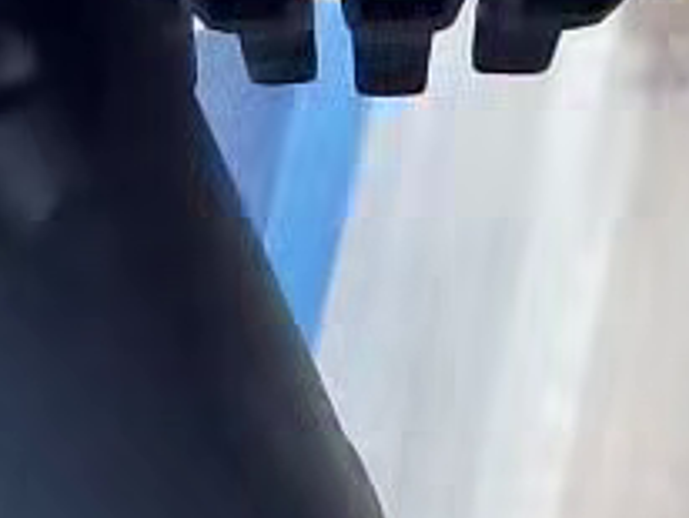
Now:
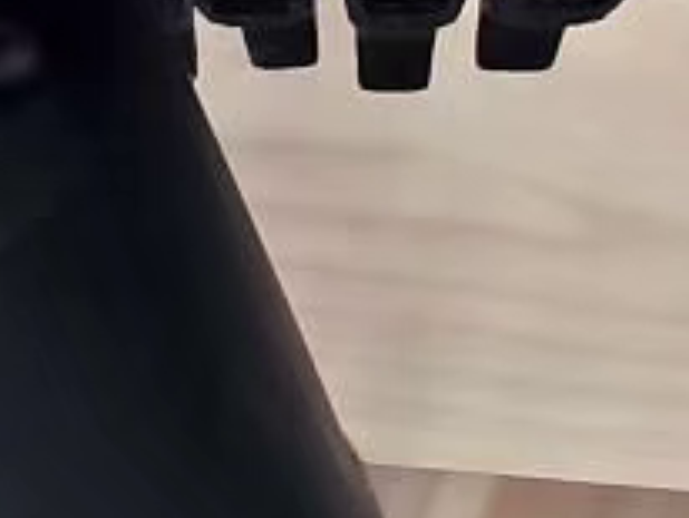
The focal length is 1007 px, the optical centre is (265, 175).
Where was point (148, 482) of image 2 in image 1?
on the gripper
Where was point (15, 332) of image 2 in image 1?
on the gripper
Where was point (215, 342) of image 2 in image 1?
on the gripper
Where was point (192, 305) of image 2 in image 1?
on the gripper
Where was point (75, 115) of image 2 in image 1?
on the gripper
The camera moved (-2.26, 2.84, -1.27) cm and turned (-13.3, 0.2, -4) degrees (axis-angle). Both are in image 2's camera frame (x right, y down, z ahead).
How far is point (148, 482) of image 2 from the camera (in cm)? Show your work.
Match in image 1: it moves with the camera, so can't triangulate
Depth ≈ 6.0 cm
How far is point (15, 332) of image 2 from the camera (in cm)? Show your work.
Match in image 1: it moves with the camera, so can't triangulate
Depth ≈ 5.5 cm
